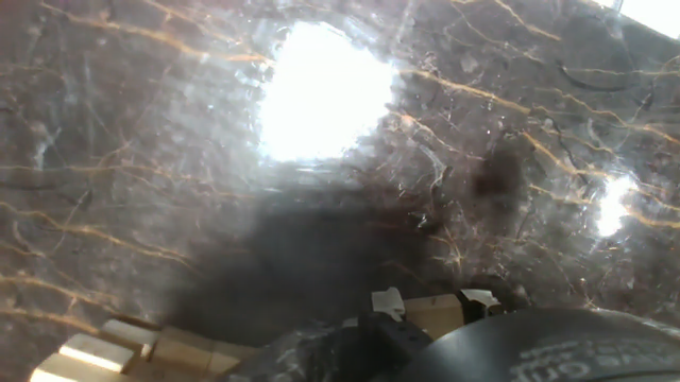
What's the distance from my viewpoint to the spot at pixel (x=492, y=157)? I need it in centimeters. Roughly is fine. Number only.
25
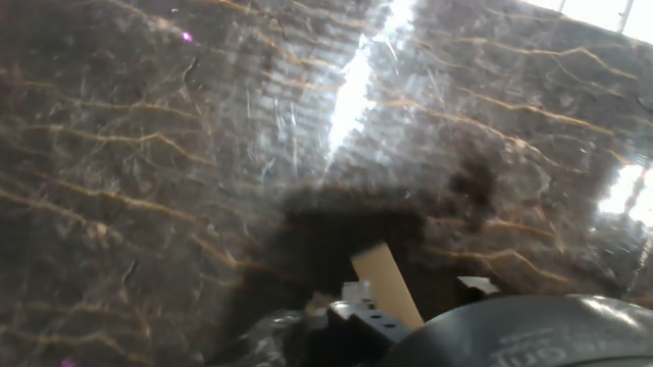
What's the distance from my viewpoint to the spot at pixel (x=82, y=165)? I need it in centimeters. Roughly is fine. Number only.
32
